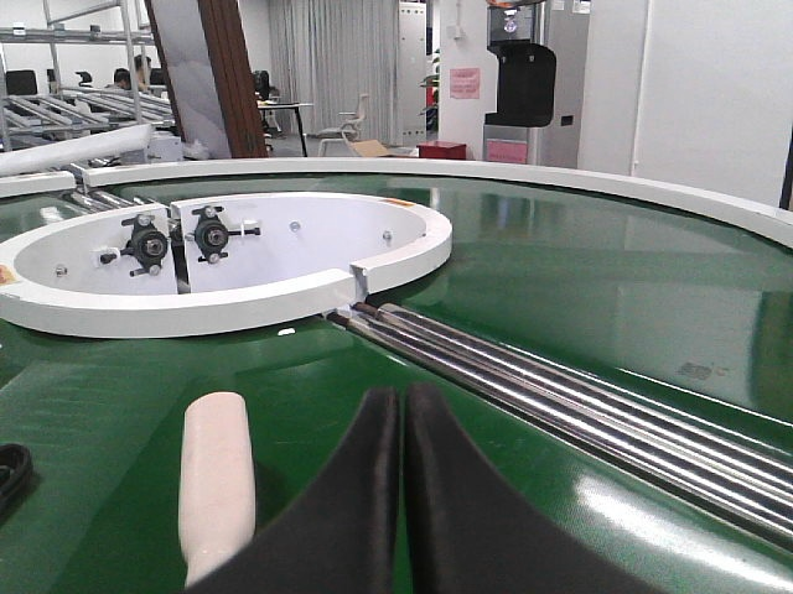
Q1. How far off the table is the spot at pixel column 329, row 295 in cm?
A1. 2.5 centimetres

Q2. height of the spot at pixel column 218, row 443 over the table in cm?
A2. 5.7 centimetres

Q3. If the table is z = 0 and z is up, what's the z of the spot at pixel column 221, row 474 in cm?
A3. 5.7 centimetres

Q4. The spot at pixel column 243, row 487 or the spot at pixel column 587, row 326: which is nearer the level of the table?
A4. The spot at pixel column 587, row 326

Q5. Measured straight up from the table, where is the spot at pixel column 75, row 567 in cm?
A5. 0.0 centimetres

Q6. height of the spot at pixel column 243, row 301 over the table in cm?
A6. 3.6 centimetres

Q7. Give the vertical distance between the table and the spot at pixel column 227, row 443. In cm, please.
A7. 5.7 centimetres

